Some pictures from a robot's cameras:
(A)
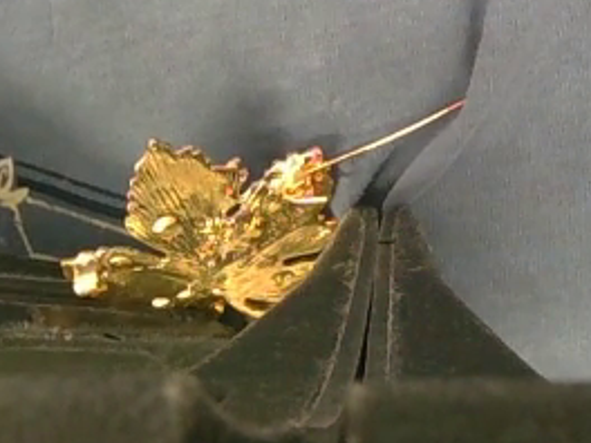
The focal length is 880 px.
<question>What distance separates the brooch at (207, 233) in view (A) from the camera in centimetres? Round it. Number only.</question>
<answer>15</answer>
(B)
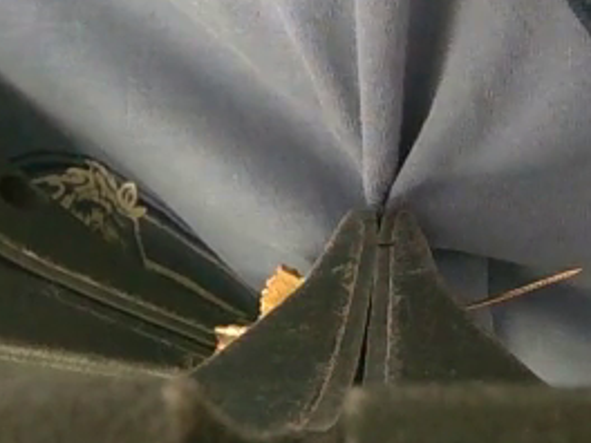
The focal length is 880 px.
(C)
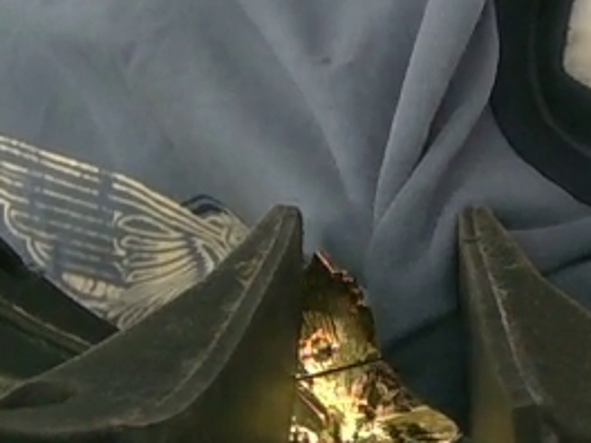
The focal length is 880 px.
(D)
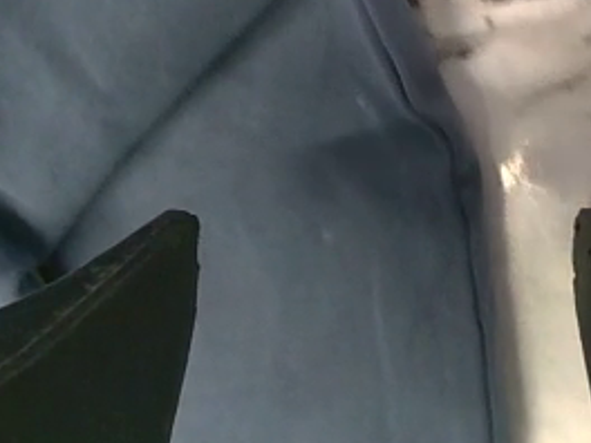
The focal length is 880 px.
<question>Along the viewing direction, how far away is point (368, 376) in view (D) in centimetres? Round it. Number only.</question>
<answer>18</answer>
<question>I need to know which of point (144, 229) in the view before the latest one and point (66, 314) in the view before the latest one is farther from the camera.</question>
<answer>point (144, 229) in the view before the latest one</answer>
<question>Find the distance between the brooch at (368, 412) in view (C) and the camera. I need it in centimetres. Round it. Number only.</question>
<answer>15</answer>
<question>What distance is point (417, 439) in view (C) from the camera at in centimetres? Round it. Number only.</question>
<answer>15</answer>
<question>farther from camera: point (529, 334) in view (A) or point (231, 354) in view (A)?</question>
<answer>point (529, 334) in view (A)</answer>
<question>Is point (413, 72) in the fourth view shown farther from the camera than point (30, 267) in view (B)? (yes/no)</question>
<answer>No</answer>
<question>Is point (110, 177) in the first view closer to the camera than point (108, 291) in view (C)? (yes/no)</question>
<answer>Yes</answer>
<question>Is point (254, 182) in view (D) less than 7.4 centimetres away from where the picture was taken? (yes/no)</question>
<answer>No</answer>
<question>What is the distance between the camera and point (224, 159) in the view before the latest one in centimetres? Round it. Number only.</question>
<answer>23</answer>
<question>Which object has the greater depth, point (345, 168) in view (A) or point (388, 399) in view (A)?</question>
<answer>point (345, 168) in view (A)</answer>
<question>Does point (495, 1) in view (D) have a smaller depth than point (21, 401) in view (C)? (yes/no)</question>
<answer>No</answer>
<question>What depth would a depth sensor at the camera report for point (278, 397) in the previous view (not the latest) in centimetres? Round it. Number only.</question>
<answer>11</answer>
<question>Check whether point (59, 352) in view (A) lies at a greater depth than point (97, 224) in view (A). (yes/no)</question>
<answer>No</answer>
